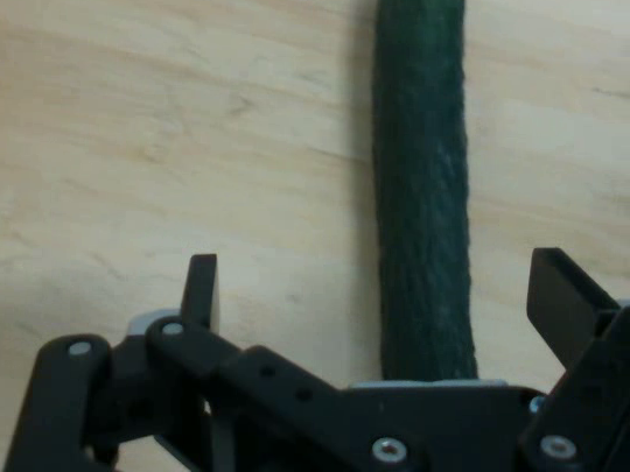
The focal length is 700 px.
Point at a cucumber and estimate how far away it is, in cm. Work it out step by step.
Pixel: (421, 183)
Opposite edges: (374, 148), (466, 145)
Span in pixels = √((466 − 374)² + (148 − 145)²) = 92 px
Real span ≈ 3.6 cm
Distance = focal length × real span / span in pixels = 700 × 3.6 / 92 = 27.4 cm
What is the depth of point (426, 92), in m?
0.284
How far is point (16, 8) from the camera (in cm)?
32.1
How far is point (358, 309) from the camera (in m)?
0.291
